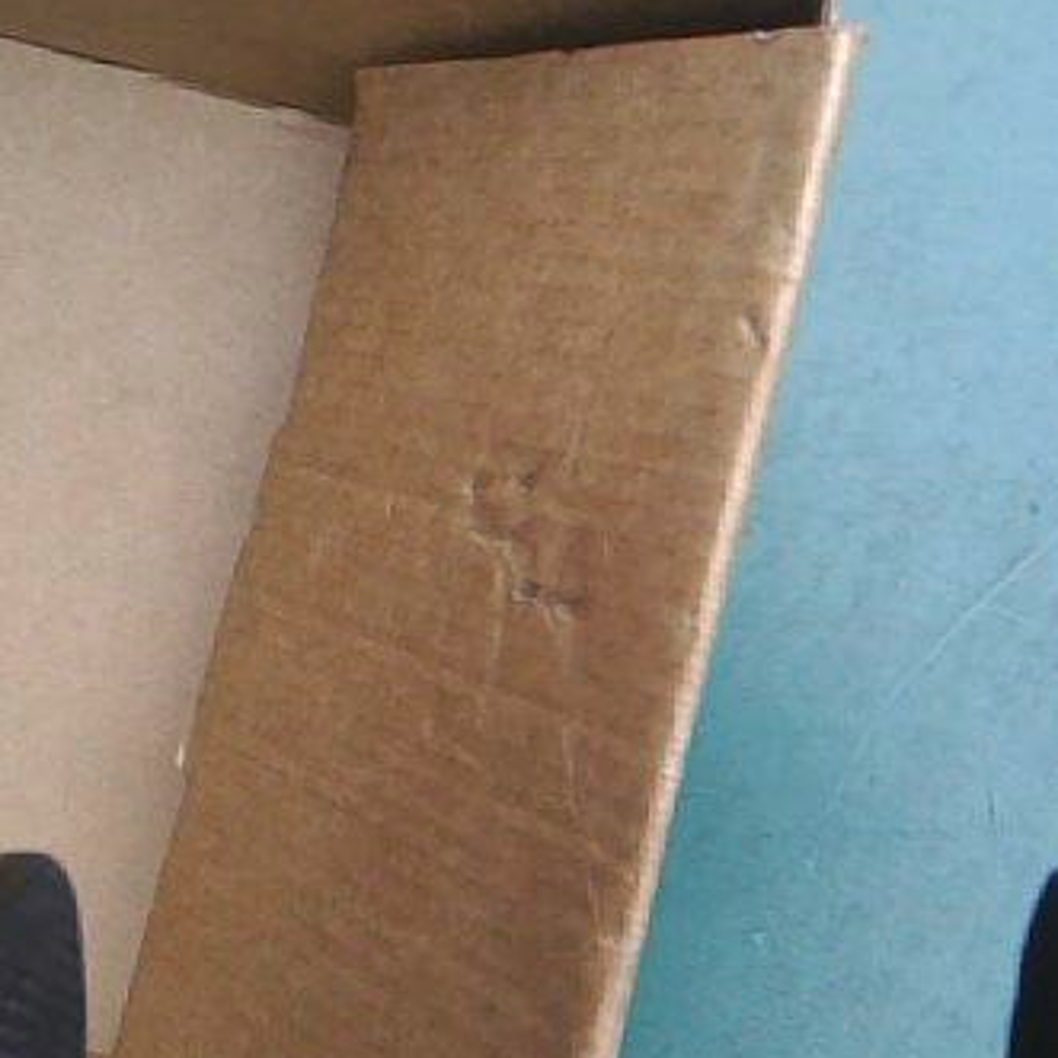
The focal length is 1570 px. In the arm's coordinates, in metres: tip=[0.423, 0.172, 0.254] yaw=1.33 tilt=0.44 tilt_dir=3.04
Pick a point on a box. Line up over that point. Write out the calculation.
Box: at (94, 298)
Spot straight below the gripper: (594, 804)
Offset right in the picture: about -0.092 m
Offset up in the picture: about 0.090 m
Picture right, in the arm's axes = (cos(yaw), sin(yaw)) = (cos(1.33), sin(1.33)) = (0.238, 0.971)
Picture up, in the arm's axes = (-sin(yaw), cos(yaw)) = (-0.971, 0.238)
Move = offset right * picture right + offset up * picture up = -0.092 * (0.238, 0.971) + 0.090 * (-0.971, 0.238) = (-0.109, -0.068) m
Goal = tip + move = (0.423, 0.172) + (-0.109, -0.068) = (0.314, 0.104) m
Distance to move = sqrt((-0.109)^2 + (-0.068)^2) = 0.128 m
Lined up before moving (within 0.02 m)? 0.128 >= 0.02, so no
